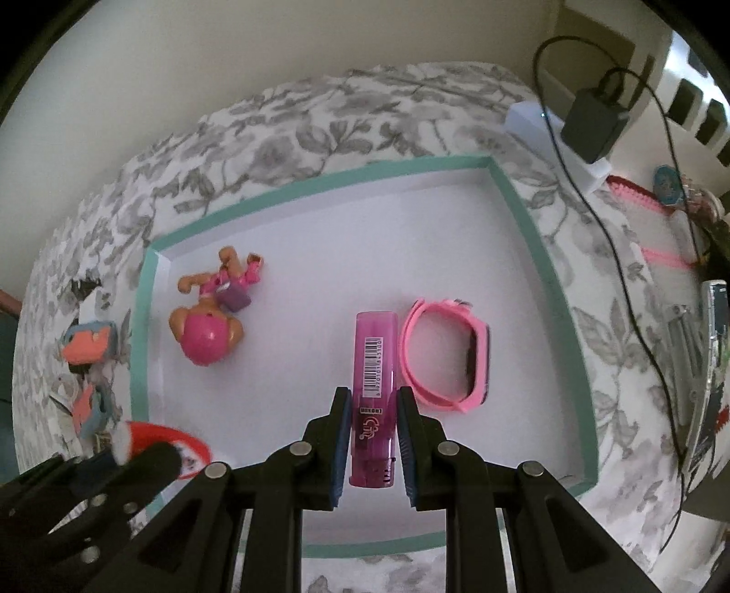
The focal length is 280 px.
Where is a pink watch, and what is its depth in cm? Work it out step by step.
Location: (455, 309)
Opposite edges: (442, 409), (445, 299)
Size in the image = √((445 − 442)² + (409 − 299)²) = 110 px
Actual size ≈ 6.0 cm
Depth = focal length × actual size / size in the image = 280 × 6.0 / 110 = 15.3 cm
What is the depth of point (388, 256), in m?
0.181
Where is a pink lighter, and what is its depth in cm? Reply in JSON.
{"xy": [376, 328], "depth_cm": 12.5}
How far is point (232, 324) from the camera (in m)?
0.160
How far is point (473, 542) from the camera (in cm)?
4.4
